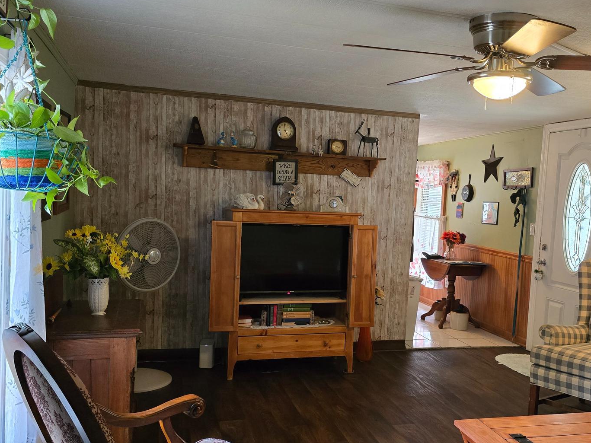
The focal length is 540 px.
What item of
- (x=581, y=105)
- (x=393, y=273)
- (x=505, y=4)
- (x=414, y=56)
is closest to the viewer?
(x=505, y=4)

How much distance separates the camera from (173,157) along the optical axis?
179 inches

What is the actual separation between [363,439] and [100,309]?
165 cm

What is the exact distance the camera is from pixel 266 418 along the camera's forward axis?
3.40m

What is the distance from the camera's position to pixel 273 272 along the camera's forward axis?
14.4ft

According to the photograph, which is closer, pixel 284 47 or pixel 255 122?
pixel 284 47

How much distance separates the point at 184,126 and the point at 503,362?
135 inches

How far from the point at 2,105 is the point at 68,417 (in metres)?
0.85

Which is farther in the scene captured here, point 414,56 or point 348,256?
point 348,256

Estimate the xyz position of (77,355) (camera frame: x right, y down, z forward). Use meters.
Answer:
(-0.99, 0.61, 2.58)

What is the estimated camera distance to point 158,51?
330 cm

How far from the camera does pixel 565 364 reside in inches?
129

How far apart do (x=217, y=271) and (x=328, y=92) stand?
5.25 feet

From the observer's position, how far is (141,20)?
273cm

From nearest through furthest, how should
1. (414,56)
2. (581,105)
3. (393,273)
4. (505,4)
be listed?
(505,4) → (414,56) → (581,105) → (393,273)

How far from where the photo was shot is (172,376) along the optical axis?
165 inches

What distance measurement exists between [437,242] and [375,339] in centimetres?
274

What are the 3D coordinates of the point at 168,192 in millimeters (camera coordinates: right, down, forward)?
(-1022, -237, 4533)

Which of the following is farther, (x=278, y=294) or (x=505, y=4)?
(x=278, y=294)

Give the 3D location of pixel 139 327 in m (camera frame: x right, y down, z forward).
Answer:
(-0.76, 0.52, 2.74)

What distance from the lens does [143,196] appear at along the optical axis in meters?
4.50

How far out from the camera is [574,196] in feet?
15.3

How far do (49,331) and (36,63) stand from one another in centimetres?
128
